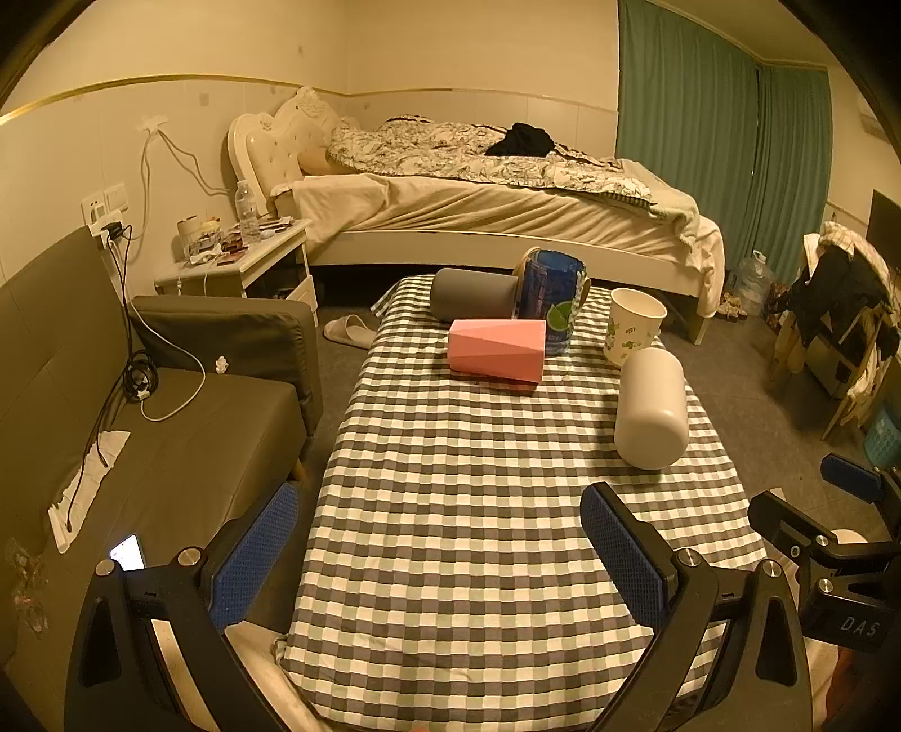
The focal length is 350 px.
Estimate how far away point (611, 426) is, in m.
0.311
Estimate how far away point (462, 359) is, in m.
0.349
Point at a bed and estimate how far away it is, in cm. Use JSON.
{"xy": [507, 203], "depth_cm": 113.9}
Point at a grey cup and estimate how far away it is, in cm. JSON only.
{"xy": [473, 294], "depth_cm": 39.8}
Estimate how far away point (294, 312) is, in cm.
64.9
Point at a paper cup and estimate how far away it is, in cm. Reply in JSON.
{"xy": [634, 327], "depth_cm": 33.6}
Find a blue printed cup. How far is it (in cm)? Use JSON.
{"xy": [549, 302], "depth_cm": 35.2}
